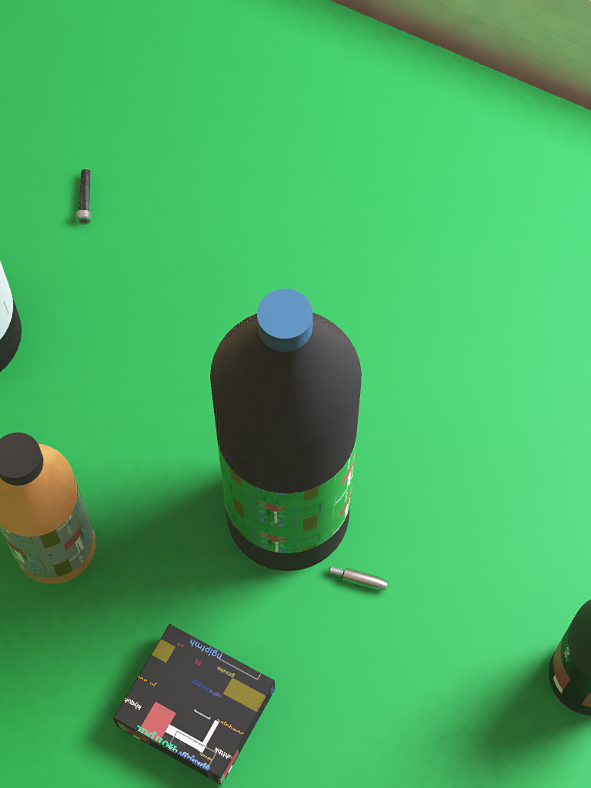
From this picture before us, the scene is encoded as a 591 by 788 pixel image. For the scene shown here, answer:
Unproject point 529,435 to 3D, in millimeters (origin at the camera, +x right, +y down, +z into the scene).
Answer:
(171, 30, 1151)

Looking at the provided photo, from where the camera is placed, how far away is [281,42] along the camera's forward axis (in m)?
1.294

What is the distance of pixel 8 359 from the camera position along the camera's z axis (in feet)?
3.843

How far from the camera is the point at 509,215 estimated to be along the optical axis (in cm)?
122.7

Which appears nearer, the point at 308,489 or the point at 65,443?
the point at 308,489

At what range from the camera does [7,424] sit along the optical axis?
115.5 cm

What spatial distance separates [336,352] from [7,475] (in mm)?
222

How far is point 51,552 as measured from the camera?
1.046 metres

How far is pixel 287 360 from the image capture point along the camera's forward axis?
860 mm

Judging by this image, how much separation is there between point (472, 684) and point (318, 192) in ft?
1.323

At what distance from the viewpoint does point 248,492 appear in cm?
98.7

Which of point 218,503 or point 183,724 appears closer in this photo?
point 183,724

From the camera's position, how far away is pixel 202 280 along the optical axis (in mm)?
1204

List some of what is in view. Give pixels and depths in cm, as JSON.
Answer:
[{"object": "box", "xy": [195, 703], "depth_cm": 104.4}, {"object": "plug", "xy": [359, 578], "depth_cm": 109.7}]

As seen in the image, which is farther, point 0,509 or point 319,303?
point 319,303

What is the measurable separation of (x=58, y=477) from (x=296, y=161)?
0.378 meters

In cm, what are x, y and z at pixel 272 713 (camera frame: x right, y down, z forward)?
(-1.5, 21.6, 106.8)

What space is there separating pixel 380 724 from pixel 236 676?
104mm
